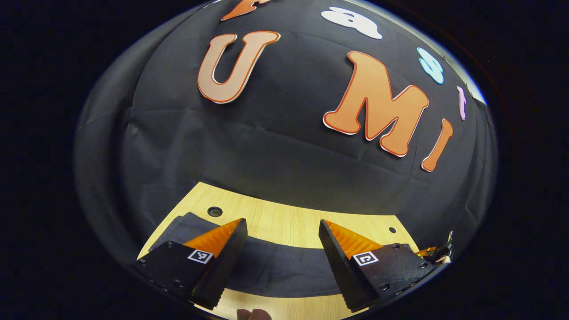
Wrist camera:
Of the pair point x=285, y=185 and point x=216, y=98, the one farther out is point x=285, y=185.
Point x=192, y=95 lies at roughly 41.1cm from the camera.
The segment joining point x=198, y=177 and point x=285, y=185 has a length of 42.6cm.
The range from the camera to point x=210, y=68 is 34.1cm.
The distance of point x=256, y=98 from point x=226, y=71 is about 16.0cm.
The distance between the lens and point x=226, y=71 is 34.2cm.
From the viewpoint of this photo, point x=198, y=177 is 60.3cm away.
